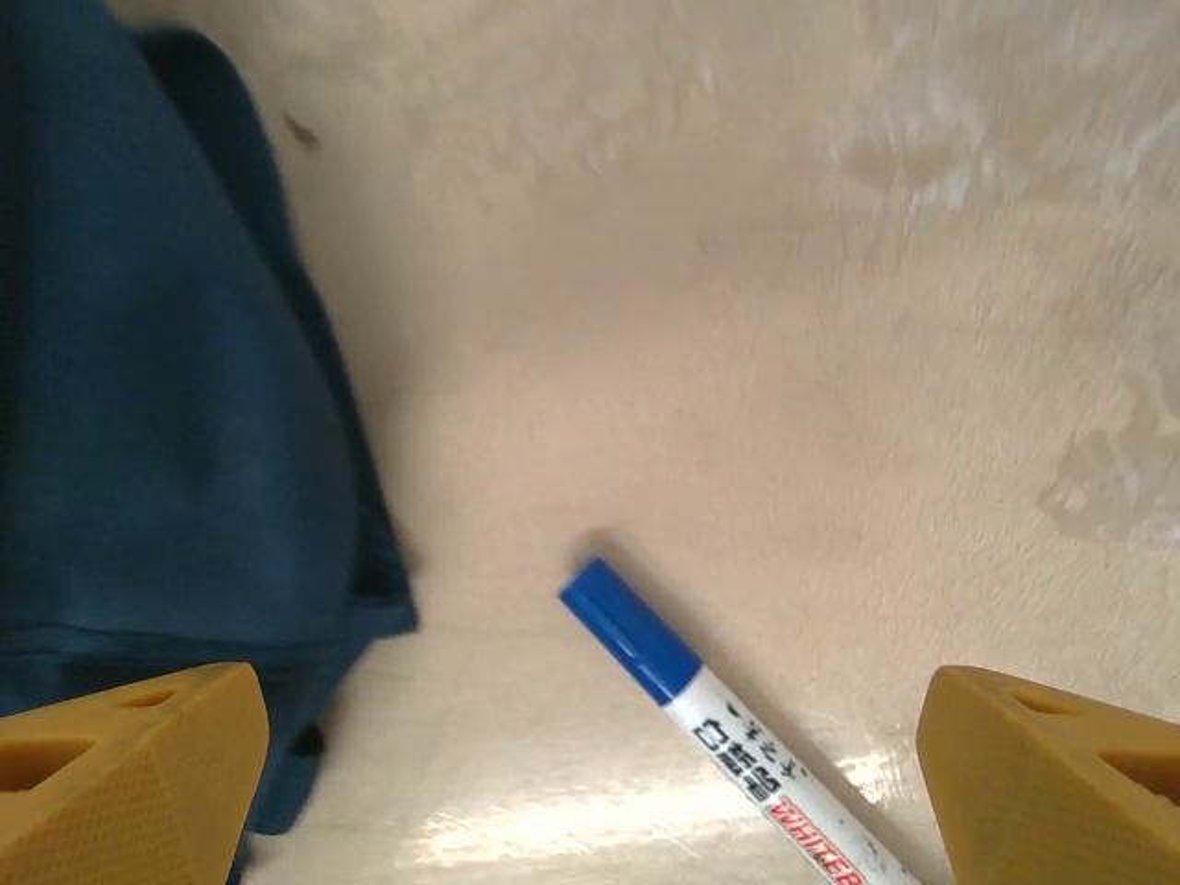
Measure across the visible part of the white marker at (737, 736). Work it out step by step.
Real size ≈ 1.3 cm
Opposite edges: (714, 760), (757, 718)
Apparent size = √((757 − 714)² + (760 − 718)²) = 60 px
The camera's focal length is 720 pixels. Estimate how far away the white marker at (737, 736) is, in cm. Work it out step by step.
Depth = focal length × real size ÷ apparent size = 720 × 1.3 ÷ 60 = 15.6 cm
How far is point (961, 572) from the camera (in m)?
0.15
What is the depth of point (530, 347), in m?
0.17
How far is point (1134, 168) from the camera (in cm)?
13.8
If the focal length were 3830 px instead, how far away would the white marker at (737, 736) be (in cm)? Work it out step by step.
Depth = focal length × real size ÷ apparent size = 3830 × 1.3 ÷ 60 = 83.0 cm
